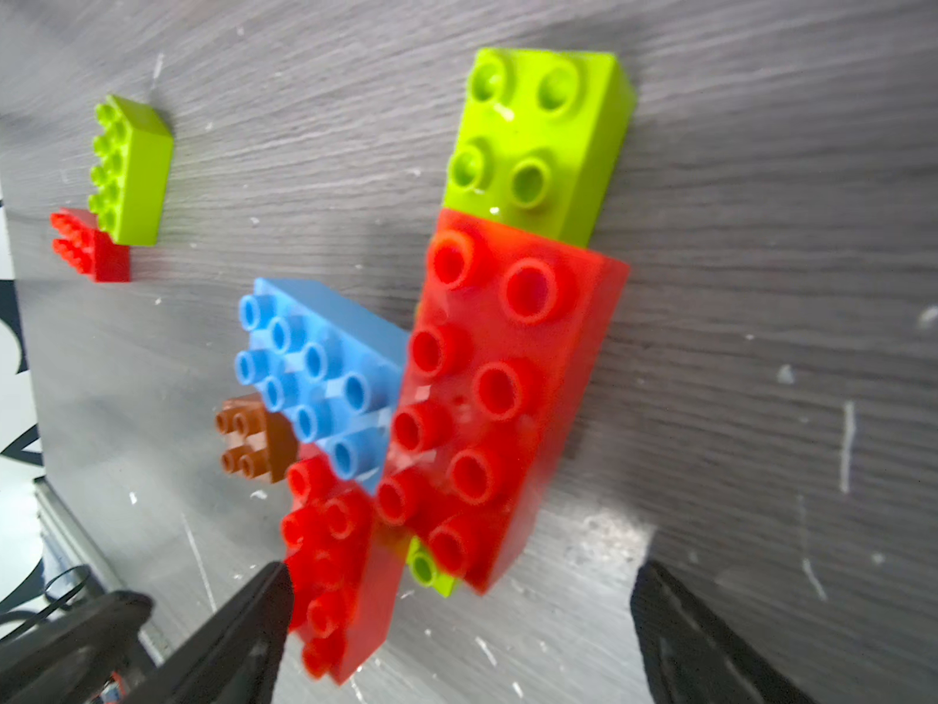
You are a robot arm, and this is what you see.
[request] I'm trying to aim at the lime brick near (550, 106) — tell me the sideways and up/down shift. Report lengths in centimetres. Reply in plain English.
[reply] It needs 1.5 centimetres right and 9.4 centimetres up.
[request] I'm trying to aim at the blue brick near (323, 360) — tell me the sideways and up/down shift. Report lengths in centimetres. Reply in plain English.
[reply] It needs 3.7 centimetres left and 4.2 centimetres up.
[request] If the end effector travels 1.5 centimetres straight along where it's pointed, does it stop short of the blue brick near (323, 360)? Reply YES or NO.
[reply] YES
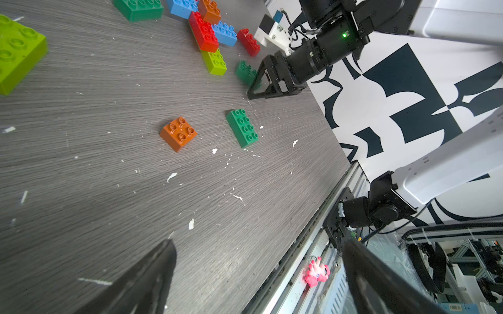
[request] I'm trying to aim at the orange-brown square brick near (177, 133) — tell me the sideways and up/down shift. Report lengths in centimetres. Reply in plain English.
[reply] It needs 10.3 centimetres left and 0.4 centimetres up.
[request] I'm trying to aim at the lime green brick near (213, 59) — tell me the sideways and up/down shift. Report lengths in centimetres. Reply in plain English.
[reply] It needs 8.1 centimetres left and 8.2 centimetres up.
[request] If the end effector travels 12 centimetres straight along where it's pointed, does it stop short of the orange-brown square brick near (177, 133)? Reply YES or NO.
[reply] YES
